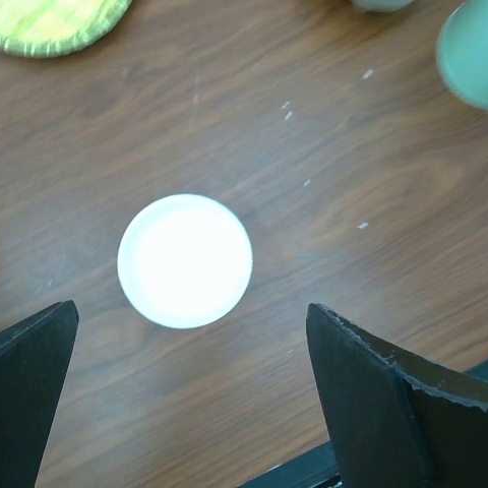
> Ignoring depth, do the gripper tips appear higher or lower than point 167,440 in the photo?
higher
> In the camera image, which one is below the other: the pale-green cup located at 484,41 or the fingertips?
the fingertips
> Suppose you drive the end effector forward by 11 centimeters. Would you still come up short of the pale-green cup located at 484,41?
yes
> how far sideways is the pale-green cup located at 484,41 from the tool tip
right by 23.1 centimeters
